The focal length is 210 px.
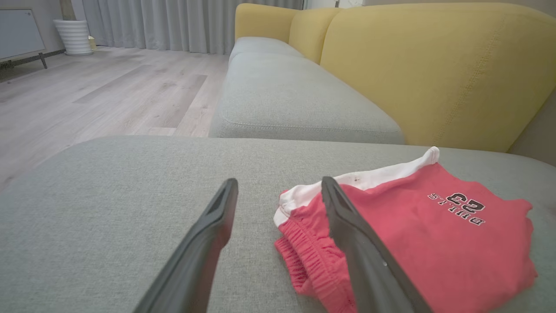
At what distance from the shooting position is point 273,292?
16.6 centimetres

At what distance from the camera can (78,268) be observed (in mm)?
166

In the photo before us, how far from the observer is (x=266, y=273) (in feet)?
0.584

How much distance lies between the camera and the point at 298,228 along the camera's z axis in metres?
0.172

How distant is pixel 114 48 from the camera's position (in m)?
2.926

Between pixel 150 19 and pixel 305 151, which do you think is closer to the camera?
pixel 305 151

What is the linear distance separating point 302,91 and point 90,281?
0.654 m

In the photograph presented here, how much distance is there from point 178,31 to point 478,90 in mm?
3677

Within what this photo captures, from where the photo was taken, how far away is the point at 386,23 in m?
0.794

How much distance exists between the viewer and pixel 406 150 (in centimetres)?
41.0

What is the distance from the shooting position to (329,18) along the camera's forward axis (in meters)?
1.374

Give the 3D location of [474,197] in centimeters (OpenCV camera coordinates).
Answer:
(25.2, 4.0, 26.2)

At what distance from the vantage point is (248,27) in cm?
239.9

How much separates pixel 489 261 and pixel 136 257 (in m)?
0.304

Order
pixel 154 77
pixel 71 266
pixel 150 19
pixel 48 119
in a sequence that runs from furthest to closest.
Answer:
pixel 150 19 > pixel 154 77 > pixel 48 119 > pixel 71 266

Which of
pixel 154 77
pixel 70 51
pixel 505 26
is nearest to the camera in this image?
pixel 505 26

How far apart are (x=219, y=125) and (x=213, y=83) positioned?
159.8cm

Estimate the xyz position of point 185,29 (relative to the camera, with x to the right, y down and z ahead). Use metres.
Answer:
(-1.352, -1.995, 3.043)

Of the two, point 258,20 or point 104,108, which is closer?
point 104,108

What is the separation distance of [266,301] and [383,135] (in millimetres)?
560

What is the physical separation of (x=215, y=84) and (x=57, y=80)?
4.072 feet

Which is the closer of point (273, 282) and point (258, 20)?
point (273, 282)

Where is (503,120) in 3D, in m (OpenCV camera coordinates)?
(0.609, -0.122, 0.542)
